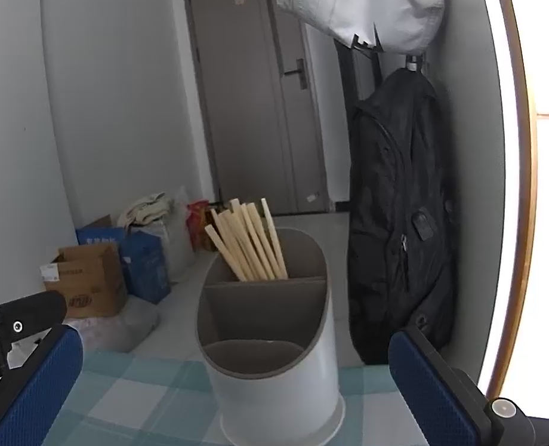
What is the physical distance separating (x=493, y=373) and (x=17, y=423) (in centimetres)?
44.5

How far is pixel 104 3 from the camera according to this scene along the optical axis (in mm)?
1556

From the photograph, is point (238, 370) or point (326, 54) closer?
point (238, 370)

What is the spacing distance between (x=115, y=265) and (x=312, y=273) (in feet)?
3.62

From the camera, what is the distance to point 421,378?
0.09 m

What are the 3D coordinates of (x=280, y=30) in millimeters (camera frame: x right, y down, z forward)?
(64, -1330, 2304)

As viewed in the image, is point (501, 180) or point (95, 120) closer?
point (501, 180)

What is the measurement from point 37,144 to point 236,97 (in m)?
1.62

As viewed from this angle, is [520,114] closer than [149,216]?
Yes

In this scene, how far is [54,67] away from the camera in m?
1.26

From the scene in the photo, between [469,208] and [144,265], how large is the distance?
1278mm

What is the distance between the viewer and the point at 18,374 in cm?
6.9

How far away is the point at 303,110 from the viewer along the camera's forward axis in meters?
2.45

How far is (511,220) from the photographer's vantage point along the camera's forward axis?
0.30 m

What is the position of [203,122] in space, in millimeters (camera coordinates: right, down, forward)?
(-513, -739, 2588)

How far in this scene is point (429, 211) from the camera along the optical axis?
45.8 centimetres

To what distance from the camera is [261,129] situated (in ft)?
8.40
